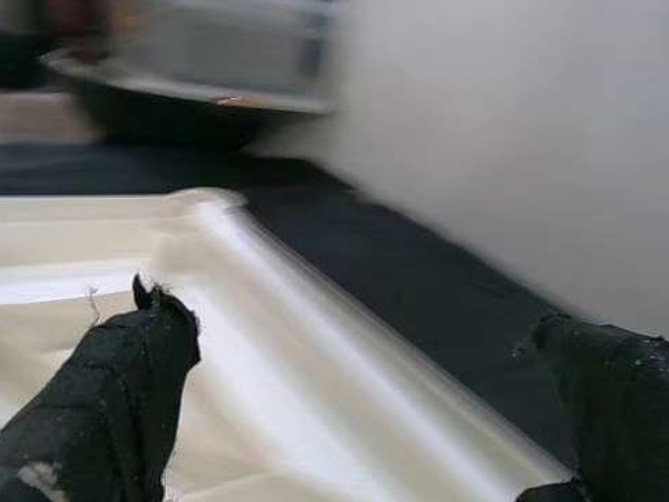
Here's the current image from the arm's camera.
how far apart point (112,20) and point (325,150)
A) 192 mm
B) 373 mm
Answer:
B) 373 mm
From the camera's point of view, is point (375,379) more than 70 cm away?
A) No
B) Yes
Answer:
A) No
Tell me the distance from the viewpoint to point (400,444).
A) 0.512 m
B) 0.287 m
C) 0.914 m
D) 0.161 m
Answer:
B) 0.287 m
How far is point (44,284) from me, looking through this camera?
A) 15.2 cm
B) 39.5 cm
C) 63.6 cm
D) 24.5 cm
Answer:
B) 39.5 cm
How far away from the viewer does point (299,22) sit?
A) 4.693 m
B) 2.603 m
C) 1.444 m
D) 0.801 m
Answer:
D) 0.801 m
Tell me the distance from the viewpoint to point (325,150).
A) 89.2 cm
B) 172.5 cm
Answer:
A) 89.2 cm
